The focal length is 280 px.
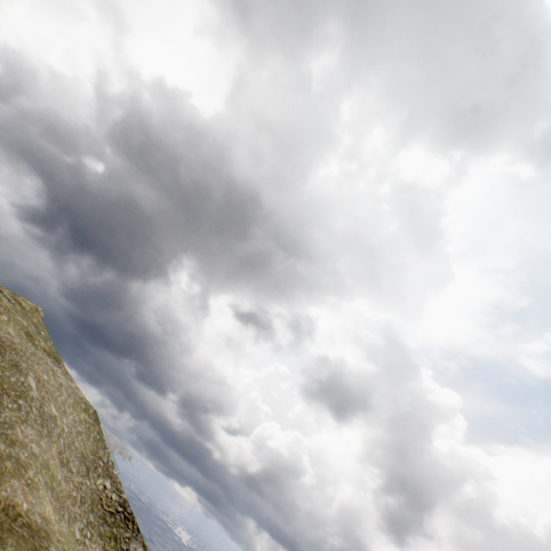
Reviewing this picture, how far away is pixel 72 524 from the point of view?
86.5 feet

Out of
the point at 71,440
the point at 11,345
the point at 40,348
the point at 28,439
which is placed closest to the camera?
the point at 28,439

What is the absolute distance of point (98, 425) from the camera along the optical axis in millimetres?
42500

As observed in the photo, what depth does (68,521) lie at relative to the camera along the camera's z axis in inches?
1000

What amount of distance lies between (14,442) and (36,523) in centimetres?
730

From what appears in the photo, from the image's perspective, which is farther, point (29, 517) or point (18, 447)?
point (18, 447)

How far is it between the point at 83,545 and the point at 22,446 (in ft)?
43.7

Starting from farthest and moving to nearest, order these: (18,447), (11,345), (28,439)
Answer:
(11,345)
(28,439)
(18,447)

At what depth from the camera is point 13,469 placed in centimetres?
1941

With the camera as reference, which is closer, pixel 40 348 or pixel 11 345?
pixel 11 345

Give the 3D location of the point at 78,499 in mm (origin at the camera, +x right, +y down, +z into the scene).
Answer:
(-20976, 23913, 29375)

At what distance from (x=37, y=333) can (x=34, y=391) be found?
1142 inches

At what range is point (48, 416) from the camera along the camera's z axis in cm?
2911

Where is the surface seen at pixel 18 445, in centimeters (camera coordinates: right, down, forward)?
(-2023, 1339, 2169)

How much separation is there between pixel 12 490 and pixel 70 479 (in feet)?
48.9

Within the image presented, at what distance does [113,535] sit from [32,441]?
17.4 metres

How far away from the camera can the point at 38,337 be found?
4875 centimetres

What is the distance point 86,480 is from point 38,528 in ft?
61.7

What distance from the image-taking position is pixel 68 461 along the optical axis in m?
30.3

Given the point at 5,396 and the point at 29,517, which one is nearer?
the point at 29,517

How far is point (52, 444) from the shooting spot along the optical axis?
2745 cm

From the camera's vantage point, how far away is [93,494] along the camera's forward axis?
1270 inches

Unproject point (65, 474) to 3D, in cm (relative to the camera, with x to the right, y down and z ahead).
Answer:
(-2178, 2071, 2862)
